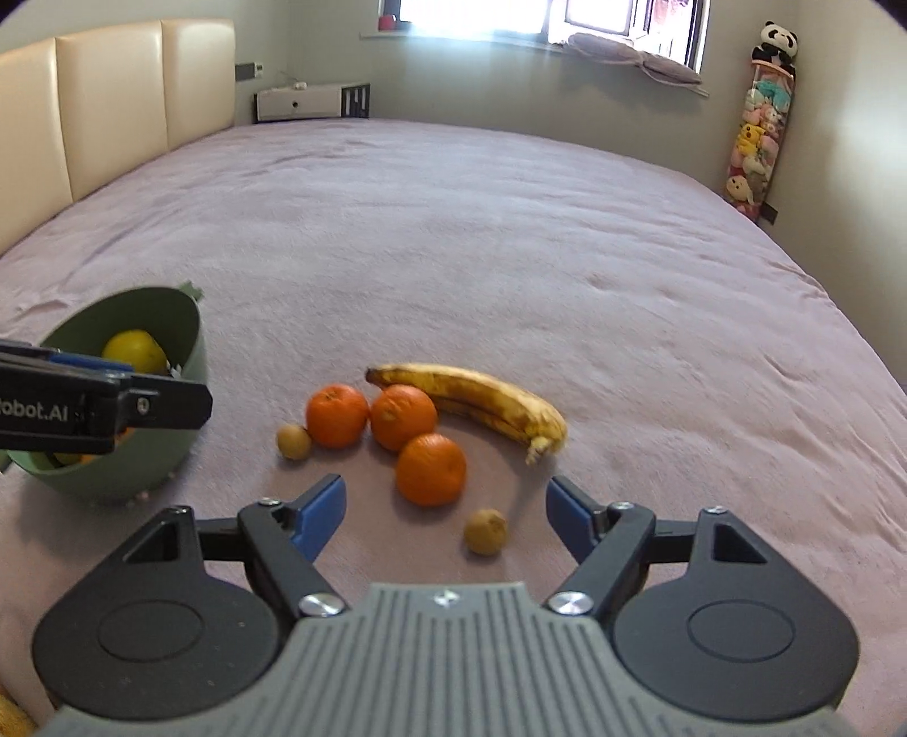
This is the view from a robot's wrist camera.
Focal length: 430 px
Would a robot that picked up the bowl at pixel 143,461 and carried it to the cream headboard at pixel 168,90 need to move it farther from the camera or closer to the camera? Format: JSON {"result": "farther"}
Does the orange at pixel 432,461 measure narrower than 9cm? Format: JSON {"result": true}
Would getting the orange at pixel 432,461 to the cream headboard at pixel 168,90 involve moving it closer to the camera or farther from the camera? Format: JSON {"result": "farther"}
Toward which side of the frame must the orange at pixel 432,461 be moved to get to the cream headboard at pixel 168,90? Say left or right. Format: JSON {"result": "left"}
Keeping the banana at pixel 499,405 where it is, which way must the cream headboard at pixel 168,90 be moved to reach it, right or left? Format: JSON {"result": "right"}
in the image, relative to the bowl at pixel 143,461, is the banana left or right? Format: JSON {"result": "right"}
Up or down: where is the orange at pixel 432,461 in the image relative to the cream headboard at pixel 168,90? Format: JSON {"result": "down"}
